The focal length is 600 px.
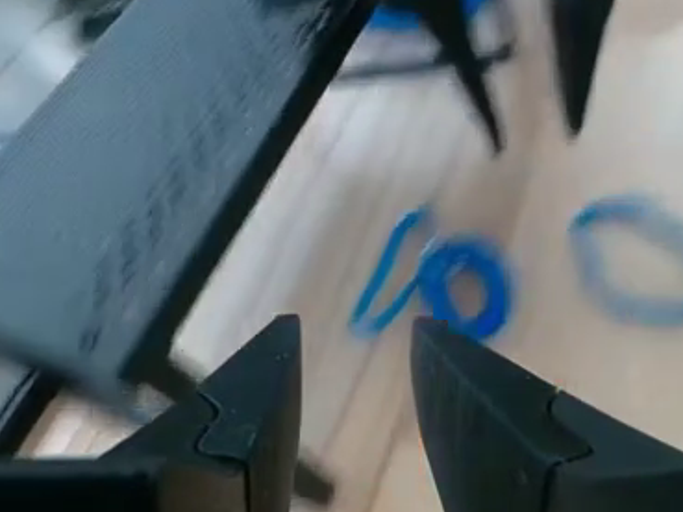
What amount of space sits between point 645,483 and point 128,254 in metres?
0.183

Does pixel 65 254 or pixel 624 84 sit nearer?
pixel 65 254

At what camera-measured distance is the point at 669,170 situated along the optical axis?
0.294m

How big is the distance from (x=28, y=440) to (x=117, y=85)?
0.238 meters

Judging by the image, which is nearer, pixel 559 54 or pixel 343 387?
pixel 559 54

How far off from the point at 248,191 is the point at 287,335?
0.404 ft

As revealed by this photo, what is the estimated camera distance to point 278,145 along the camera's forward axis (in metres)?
0.221

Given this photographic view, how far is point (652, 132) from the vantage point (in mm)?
313

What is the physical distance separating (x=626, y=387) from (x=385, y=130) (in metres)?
0.237

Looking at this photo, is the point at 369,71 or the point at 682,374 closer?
the point at 682,374

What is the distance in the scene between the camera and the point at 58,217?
0.245 meters

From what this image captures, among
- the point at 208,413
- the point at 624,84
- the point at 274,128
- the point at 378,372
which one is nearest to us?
the point at 208,413

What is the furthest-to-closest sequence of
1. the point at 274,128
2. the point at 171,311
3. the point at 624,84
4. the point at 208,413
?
1. the point at 624,84
2. the point at 274,128
3. the point at 171,311
4. the point at 208,413

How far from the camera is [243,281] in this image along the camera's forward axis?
0.383 metres

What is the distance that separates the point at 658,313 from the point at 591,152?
10.4 cm

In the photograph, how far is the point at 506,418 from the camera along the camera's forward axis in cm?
7.0

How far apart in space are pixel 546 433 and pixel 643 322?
21.3cm

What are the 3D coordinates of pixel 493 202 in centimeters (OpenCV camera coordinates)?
(8.2, -2.9, 33.1)

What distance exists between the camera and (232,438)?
63mm

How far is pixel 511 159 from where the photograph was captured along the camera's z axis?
345mm

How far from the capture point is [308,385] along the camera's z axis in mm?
310

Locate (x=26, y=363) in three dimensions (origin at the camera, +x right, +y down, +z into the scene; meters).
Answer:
(-0.103, 0.035, 0.190)

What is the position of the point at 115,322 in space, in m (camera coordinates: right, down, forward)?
(-0.070, 0.020, 0.180)
